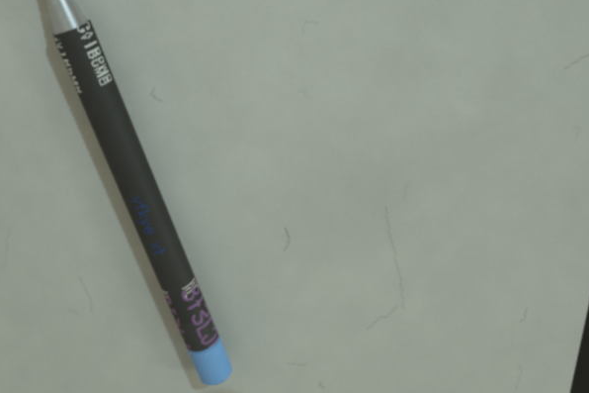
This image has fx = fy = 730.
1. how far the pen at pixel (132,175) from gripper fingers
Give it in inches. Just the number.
4.1
